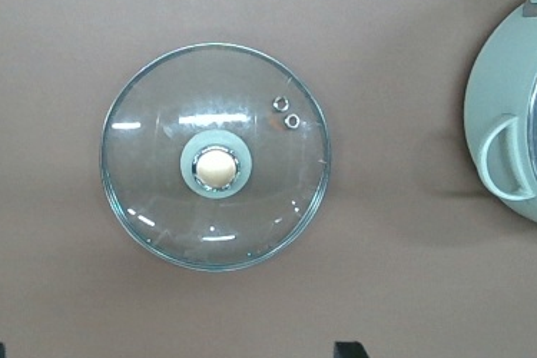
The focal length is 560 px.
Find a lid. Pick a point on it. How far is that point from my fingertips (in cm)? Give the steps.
Where the fingertips would meet: pixel (171, 355), depth ≈ 16.4 cm
Lid: pixel (215, 156), depth ≈ 52.9 cm
Ahead = object depth - fingertip depth = 52.9 - 16.4 = 36.5 cm
Right of the fingertips ≈ 1.9 cm
Down from the fingertips ≈ -5.1 cm
Distance = √(ahead² + right² + down²) = √(36.5² + 1.9² + (-5.1)²) = 36.9 cm
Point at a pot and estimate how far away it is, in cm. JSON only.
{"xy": [503, 103], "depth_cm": 47.7}
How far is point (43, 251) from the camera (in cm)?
59.6
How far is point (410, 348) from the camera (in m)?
0.609
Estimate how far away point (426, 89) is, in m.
0.568
